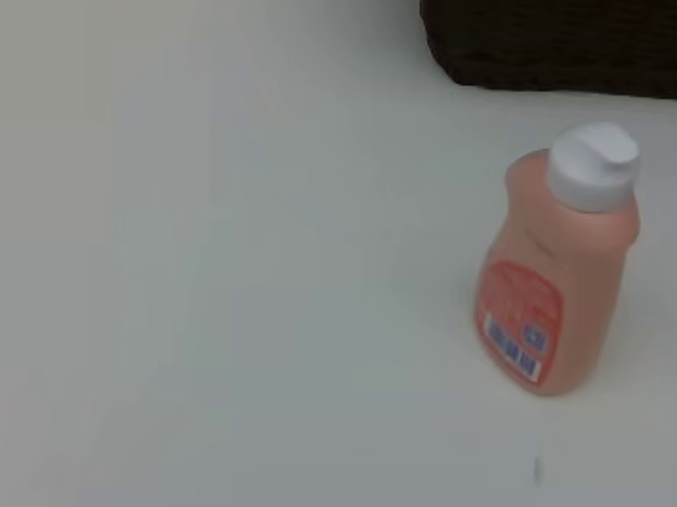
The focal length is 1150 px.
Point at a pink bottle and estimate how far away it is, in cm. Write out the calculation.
Position in the image: (559, 271)
Endpoints: (496, 238), (622, 272)
Apparent size = √((622 − 496)² + (272 − 238)²) = 131 px
True size ≈ 4.5 cm
Depth = focal length × true size / apparent size = 1150 × 4.5 / 131 = 39.5 cm
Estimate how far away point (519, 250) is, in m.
0.378
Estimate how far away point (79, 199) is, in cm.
46.5
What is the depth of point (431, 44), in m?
0.506
